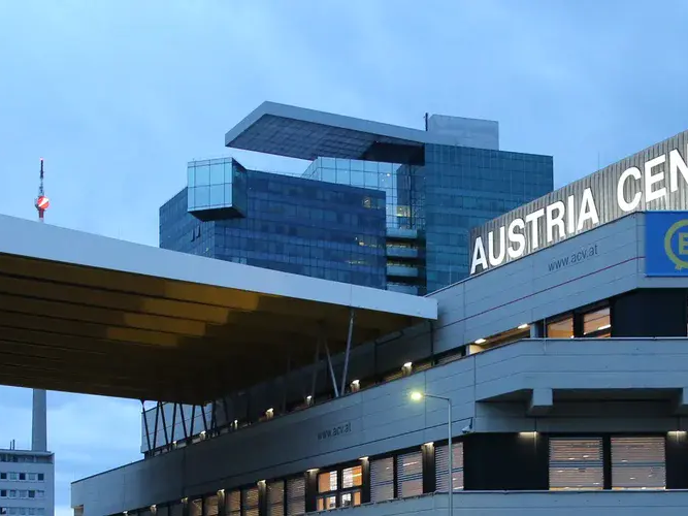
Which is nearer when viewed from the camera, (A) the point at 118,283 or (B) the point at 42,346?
(A) the point at 118,283

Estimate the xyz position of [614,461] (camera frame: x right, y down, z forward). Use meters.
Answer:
(6.74, 5.08, 47.32)

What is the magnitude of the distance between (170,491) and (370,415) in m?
21.2

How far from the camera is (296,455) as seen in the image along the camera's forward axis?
59.5 metres

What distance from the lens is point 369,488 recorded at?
54.0 meters

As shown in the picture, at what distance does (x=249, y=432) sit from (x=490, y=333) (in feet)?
45.4

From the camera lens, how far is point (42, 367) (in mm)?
68537

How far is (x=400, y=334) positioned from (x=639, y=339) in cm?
1405

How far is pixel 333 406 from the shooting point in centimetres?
5641

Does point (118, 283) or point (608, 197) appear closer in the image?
point (118, 283)

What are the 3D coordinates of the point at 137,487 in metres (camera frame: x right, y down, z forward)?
(-8.43, 9.38, 77.70)

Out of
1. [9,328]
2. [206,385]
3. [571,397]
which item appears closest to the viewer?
[571,397]

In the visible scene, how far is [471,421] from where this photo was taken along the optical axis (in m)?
47.6

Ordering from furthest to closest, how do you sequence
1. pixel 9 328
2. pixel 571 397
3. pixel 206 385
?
pixel 206 385 → pixel 9 328 → pixel 571 397

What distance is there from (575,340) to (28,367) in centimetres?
2865

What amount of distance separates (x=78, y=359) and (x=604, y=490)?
80.9 ft

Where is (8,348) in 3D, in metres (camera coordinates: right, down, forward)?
(-11.05, 2.98, 62.73)

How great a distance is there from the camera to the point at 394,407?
52.2m

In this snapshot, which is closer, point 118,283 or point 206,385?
point 118,283

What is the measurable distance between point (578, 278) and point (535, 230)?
68.9 feet

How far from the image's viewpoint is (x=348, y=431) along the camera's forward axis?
55220 mm

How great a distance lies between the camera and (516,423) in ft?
156

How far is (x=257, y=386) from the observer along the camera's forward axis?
230ft
